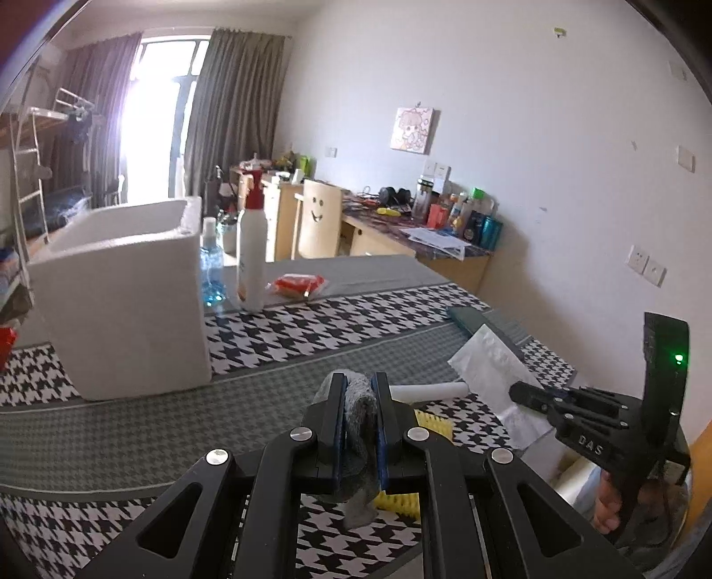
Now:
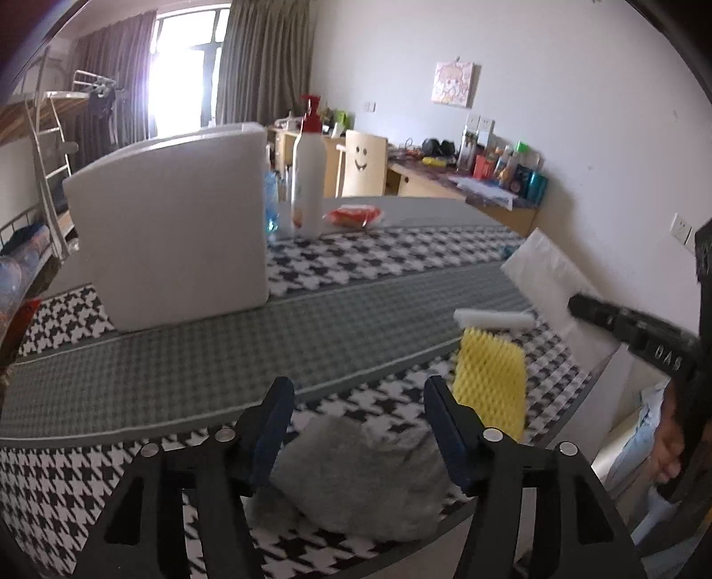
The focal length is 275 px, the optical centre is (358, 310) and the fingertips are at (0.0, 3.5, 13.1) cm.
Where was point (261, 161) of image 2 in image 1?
[195, 259]
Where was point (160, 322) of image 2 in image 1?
[118, 396]
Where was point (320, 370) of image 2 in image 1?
[254, 449]
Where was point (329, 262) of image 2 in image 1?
[269, 338]
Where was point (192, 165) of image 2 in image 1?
[136, 268]
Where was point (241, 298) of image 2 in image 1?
[187, 379]
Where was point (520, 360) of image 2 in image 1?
[449, 431]
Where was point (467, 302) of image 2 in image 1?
[401, 374]
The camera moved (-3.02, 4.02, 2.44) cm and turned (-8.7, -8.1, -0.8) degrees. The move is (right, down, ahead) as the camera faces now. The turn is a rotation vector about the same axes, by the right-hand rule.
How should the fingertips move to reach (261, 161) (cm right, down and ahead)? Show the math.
Same point in image 1: (195, 259)
Lens distortion: too large to triangulate
Estimated depth ≈ 16.6 cm
Right of the camera ≈ -6.8 cm
Down from the camera ≈ -10.6 cm
Offset = (right, down, depth) - fingertips = (-6.8, -10.6, 16.6) - (0.0, 3.5, 13.1) = (-6.8, -14.1, 3.5) cm
Between the fingers? no
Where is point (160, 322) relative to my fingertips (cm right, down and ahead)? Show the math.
Same point in image 1: (118, 396)
Lens distortion: too large to triangulate
Estimated depth ≈ 20.9 cm
Right of the camera ≈ -18.6 cm
Down from the camera ≈ 1.2 cm
Offset = (right, down, depth) - fingertips = (-18.6, 1.2, 20.9) - (0.0, 3.5, 13.1) = (-18.6, -2.3, 7.8) cm
Between the fingers? no
